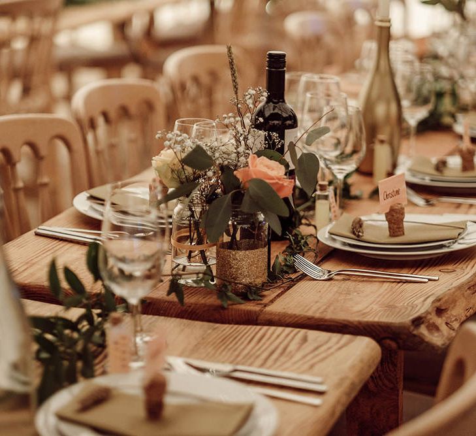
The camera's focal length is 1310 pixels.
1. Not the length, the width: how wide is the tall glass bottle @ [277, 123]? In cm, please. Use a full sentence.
A gripper closing on the tall glass bottle @ [277, 123] needs an opening of about 7.0 centimeters.
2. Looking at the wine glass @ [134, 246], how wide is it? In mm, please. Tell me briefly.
The estimated width of the wine glass @ [134, 246] is 76 millimeters.
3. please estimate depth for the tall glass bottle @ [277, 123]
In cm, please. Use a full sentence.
Relative to the camera, the tall glass bottle @ [277, 123] sits at a depth of 200.9 centimeters.
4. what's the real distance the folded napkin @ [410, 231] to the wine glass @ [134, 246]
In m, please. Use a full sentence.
distance from the folded napkin @ [410, 231] to the wine glass @ [134, 246] is roughly 0.632 meters
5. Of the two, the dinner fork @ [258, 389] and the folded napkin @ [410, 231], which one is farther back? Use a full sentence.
Between the dinner fork @ [258, 389] and the folded napkin @ [410, 231], the object deeper in the scene is the folded napkin.
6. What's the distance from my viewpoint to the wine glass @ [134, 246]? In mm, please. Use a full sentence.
From the viewpoint of this photo, the wine glass @ [134, 246] is 1516 millimeters away.
